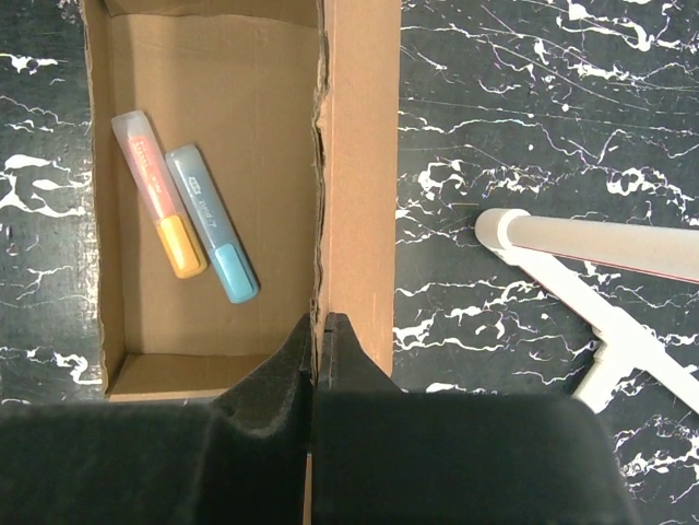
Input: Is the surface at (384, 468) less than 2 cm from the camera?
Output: no
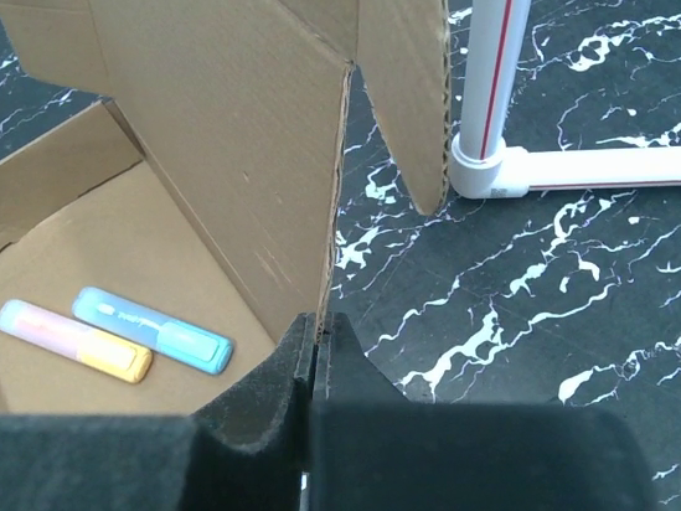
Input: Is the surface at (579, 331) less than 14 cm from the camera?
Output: no
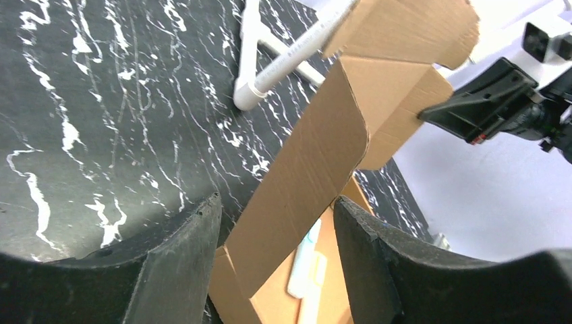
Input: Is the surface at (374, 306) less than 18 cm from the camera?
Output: yes
